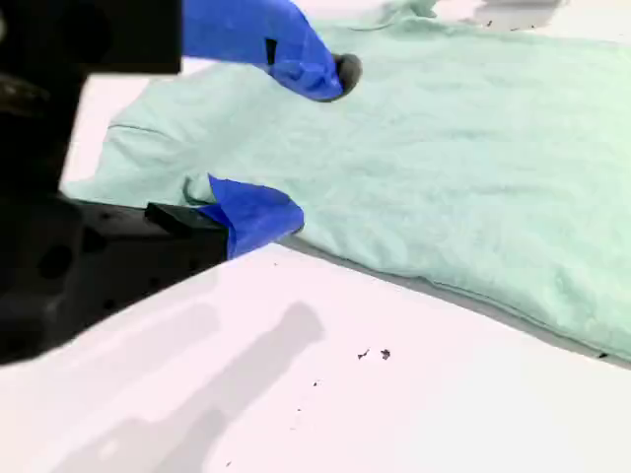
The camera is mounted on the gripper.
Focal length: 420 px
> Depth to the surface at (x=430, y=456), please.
11.0 cm.
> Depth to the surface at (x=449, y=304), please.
14.2 cm.
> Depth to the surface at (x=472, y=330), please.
13.5 cm.
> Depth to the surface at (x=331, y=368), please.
12.7 cm.
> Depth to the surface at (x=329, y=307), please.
14.3 cm.
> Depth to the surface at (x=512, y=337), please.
13.3 cm.
